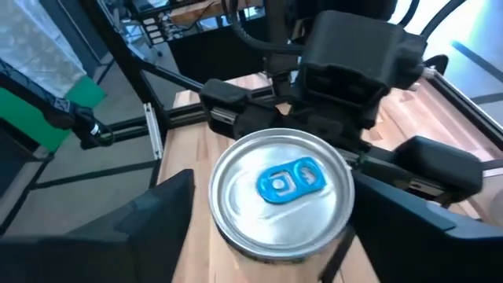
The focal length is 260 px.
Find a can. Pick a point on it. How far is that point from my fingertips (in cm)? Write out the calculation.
Where the fingertips would meet: pixel (274, 185), depth ≈ 10.9 cm
Can: pixel (281, 187), depth ≈ 9.2 cm
Forward = object depth - fingertip depth = 9.2 - 10.9 = -1.7 cm
Right of the fingertips ≈ 0.1 cm
Down from the fingertips ≈ -0.2 cm
Straight-line distance = sqrt(forward^2 + right^2 + down^2) = sqrt((-1.7)^2 + 0.1^2 + (-0.2)^2) = 1.7 cm
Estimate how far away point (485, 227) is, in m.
0.06
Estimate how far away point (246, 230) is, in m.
0.09
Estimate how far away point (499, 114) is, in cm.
154.7
